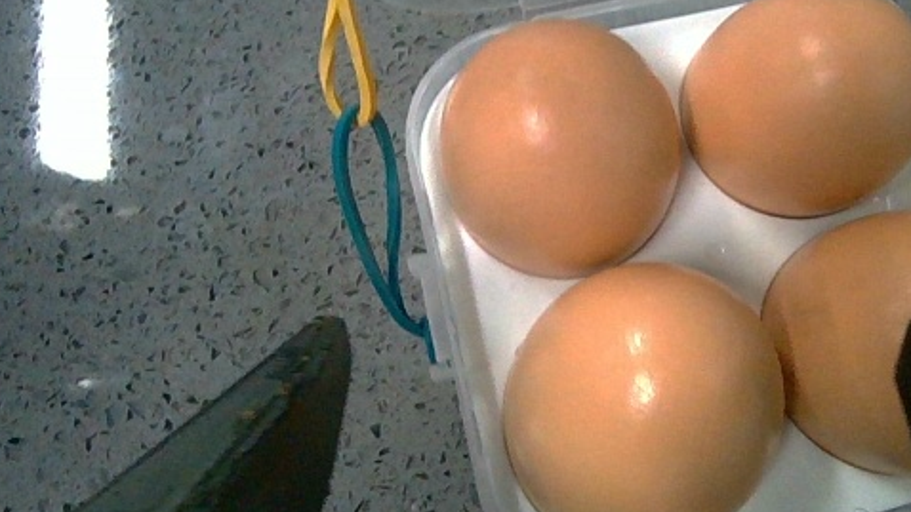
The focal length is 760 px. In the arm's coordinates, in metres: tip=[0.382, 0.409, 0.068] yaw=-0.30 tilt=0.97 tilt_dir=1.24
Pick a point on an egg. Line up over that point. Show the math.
Egg: pixel (645, 383)
Going straight down, the gripper lands at: (604, 351)
Gap right in the image: about 0.005 m
Gap up in the image: about -0.004 m
Image right, in the arm's axes = (cos(yaw), sin(yaw)) = (cos(-0.30), sin(-0.30)) = (0.955, -0.296)
Image up, in the arm's axes = (-sin(yaw), cos(yaw)) = (0.296, 0.955)
Move = gap right * image right + gap up * image up = 0.005 * (0.955, -0.296) + (-0.004) * (0.296, 0.955) = (0.004, -0.005) m
Target = tip + move = (0.382, 0.409) + (0.004, -0.005) = (0.386, 0.404) m
Length of the move = sqrt(0.004^2 + (-0.005)^2) = 0.006 m
Already lined up (within 0.02 m)? 0.006 < 0.02, so yes
